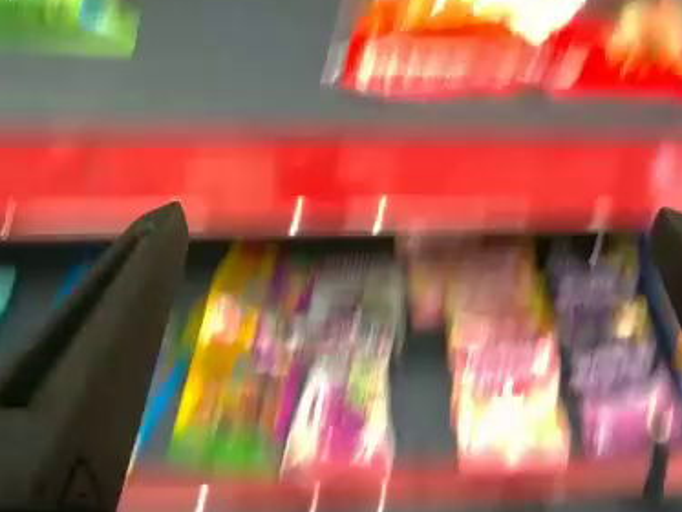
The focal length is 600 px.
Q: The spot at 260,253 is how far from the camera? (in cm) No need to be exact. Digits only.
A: 73
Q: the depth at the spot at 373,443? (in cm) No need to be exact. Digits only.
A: 58
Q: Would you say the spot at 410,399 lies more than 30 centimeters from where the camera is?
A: Yes.
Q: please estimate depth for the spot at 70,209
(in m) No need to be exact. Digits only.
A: 0.27
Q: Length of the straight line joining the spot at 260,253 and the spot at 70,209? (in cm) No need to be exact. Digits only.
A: 46
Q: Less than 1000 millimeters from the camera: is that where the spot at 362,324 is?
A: Yes.
